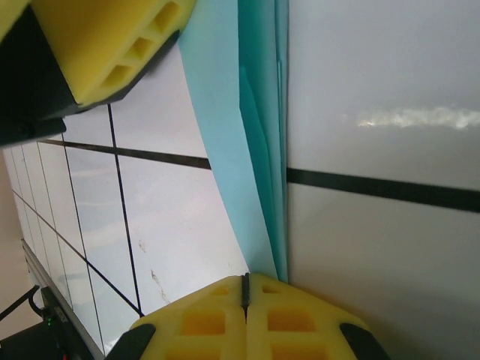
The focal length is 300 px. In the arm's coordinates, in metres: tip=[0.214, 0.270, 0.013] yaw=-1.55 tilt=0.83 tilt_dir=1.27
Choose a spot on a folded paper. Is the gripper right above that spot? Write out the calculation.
Folded paper: at (255, 112)
Spot straight below the gripper: (258, 285)
Offset right in the picture: about 0.003 m
Offset up in the picture: about 0.055 m
Picture right, in the arm's axes = (cos(yaw), sin(yaw)) = (cos(-1.55), sin(-1.55)) = (0.021, -1.000)
Picture up, in the arm's axes = (-sin(yaw), cos(yaw)) = (1.000, 0.021)
Move = offset right * picture right + offset up * picture up = 0.003 * (0.021, -1.000) + 0.055 * (1.000, 0.021) = (0.055, -0.002) m
New position = tip + move = (0.214, 0.270) + (0.055, -0.002) = (0.269, 0.268) m
Length of the move = sqrt(0.055^2 + (-0.002)^2) = 0.055 m
Lined up (within 0.02 m)? 0.055 >= 0.02, so no
